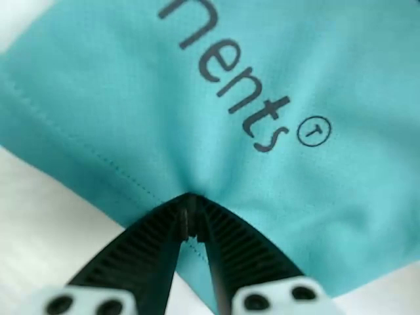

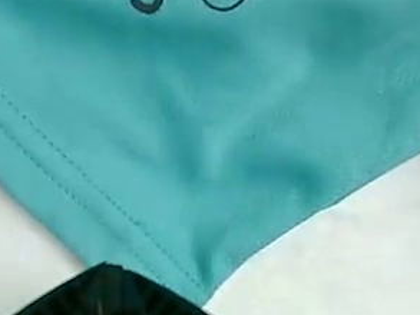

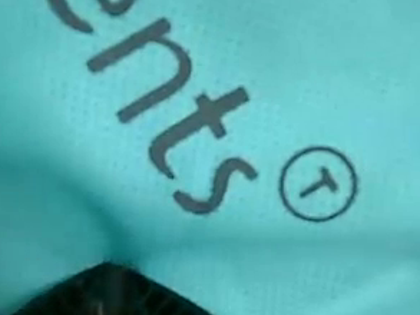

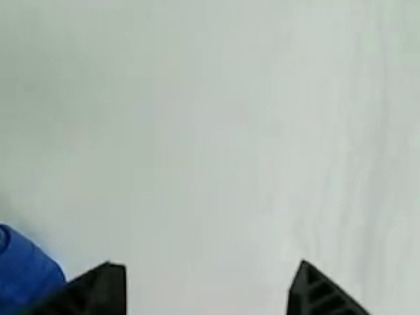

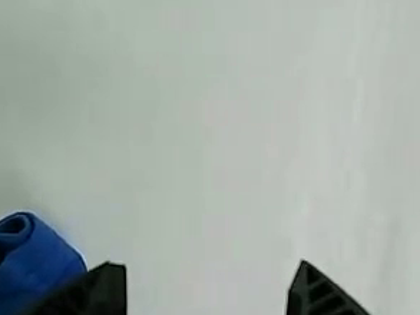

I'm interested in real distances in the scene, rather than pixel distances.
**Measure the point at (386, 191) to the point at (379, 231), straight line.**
1.4 cm

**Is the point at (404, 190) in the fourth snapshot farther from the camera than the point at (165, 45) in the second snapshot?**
yes

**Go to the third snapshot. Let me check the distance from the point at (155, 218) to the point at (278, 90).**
3.1 cm

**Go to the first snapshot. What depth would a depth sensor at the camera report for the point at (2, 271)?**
14.1 cm

